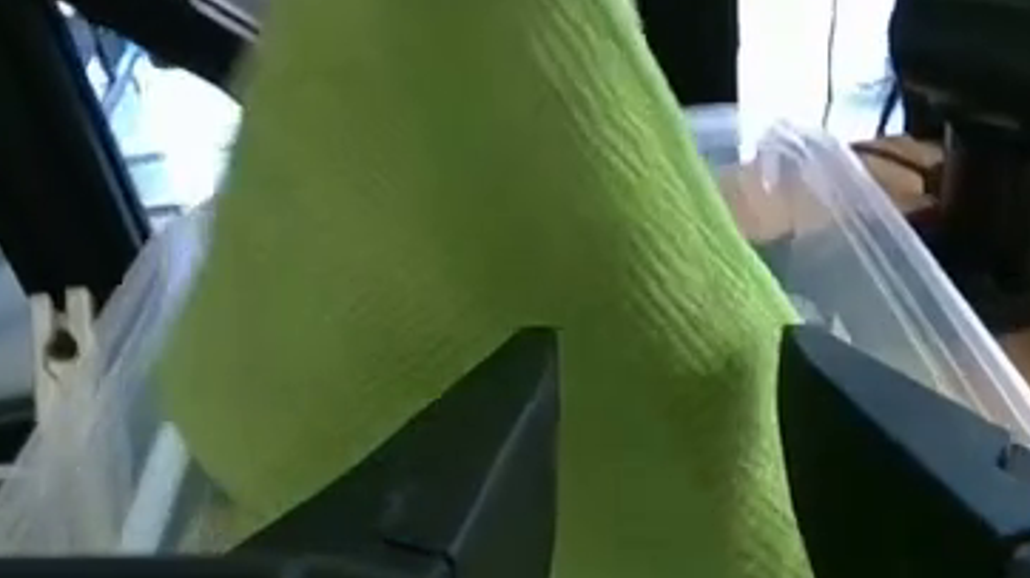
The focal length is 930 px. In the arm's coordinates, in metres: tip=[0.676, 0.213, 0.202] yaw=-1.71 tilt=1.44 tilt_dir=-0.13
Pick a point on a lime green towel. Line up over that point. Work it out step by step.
Lime green towel: at (496, 121)
Going straight down, the gripper lands at: (698, 478)
Gap right in the image ≈ -0.020 m
Gap up in the image ≈ 0.021 m
Image right, in the arm's axes = (cos(yaw), sin(yaw)) = (cos(-1.71), sin(-1.71)) = (-0.139, -0.990)
Image up, in the arm's axes = (-sin(yaw), cos(yaw)) = (0.990, -0.139)
Move = gap right × image right + gap up × image up = -0.020 × (-0.139, -0.990) + 0.021 × (0.990, -0.139) = (0.024, 0.017) m
Goal = tip + move = (0.676, 0.213) + (0.024, 0.017) = (0.700, 0.230) m
Distance to move = √(0.024² + 0.017²) = 0.029 m
Already lined up (within 0.02 m)? 0.029 ≥ 0.02, so no
